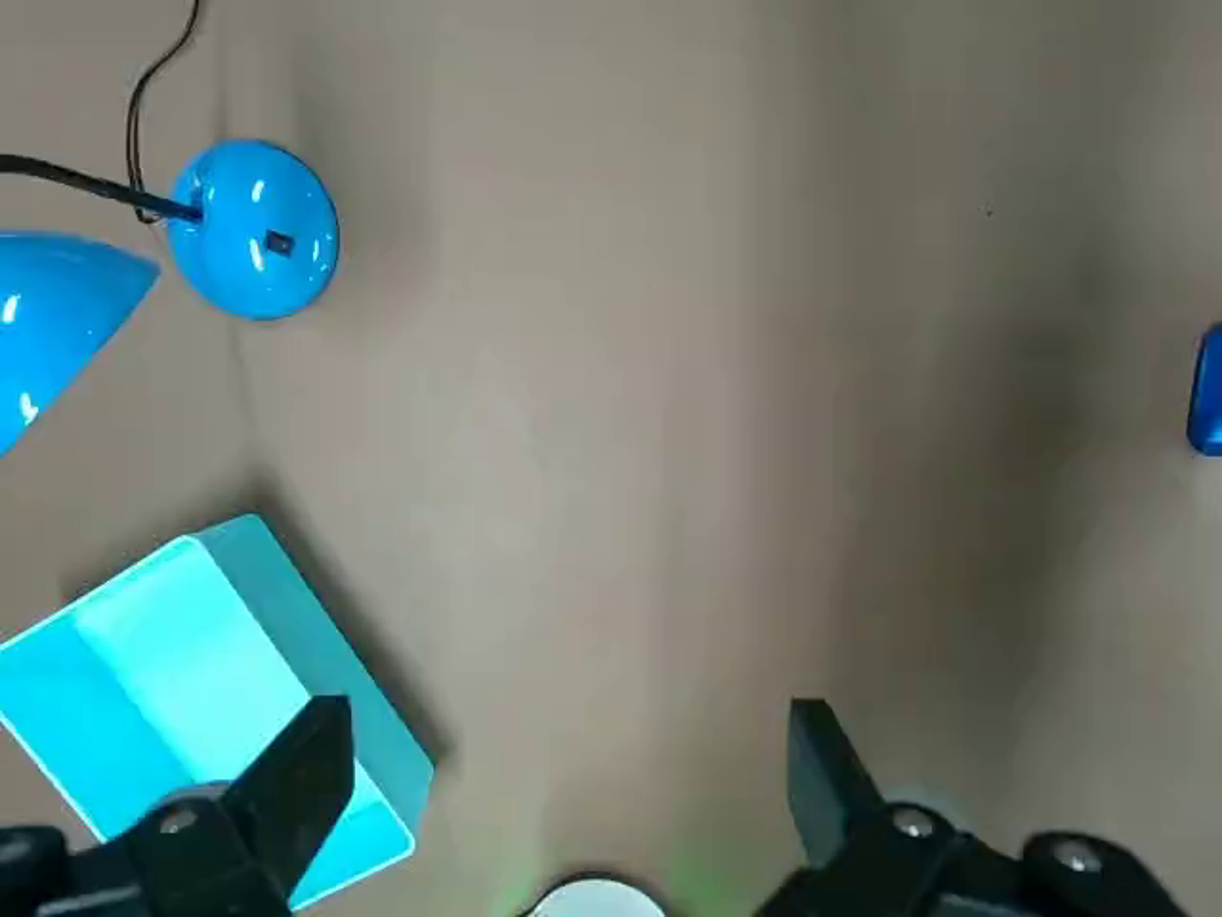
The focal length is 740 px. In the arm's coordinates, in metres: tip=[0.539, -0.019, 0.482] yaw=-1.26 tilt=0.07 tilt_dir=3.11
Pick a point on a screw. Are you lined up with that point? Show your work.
Screw: at (1075, 854)
Spot straight below the gripper: (627, 419)
Offset right in the image ≈ 0.066 m
Offset up in the image ≈ 0.017 m (measured parallel to the ground, though from here the point appears below the landing spot)
Image right, in the arm's axes = (cos(yaw), sin(yaw)) = (cos(-1.26), sin(-1.26)) = (0.306, -0.952)
Image up, in the arm's axes = (-sin(yaw), cos(yaw)) = (0.952, 0.306)
Move = offset right × image right + offset up × image up = 0.066 × (0.306, -0.952) + 0.017 × (0.952, 0.306) = (0.036, -0.058) m
Goal = tip + move = (0.539, -0.019) + (0.036, -0.058) = (0.575, -0.077) m
Distance to move = √(0.036² + (-0.058)²) = 0.068 m
Lined up (within 0.02 m)? 0.068 ≥ 0.02, so no
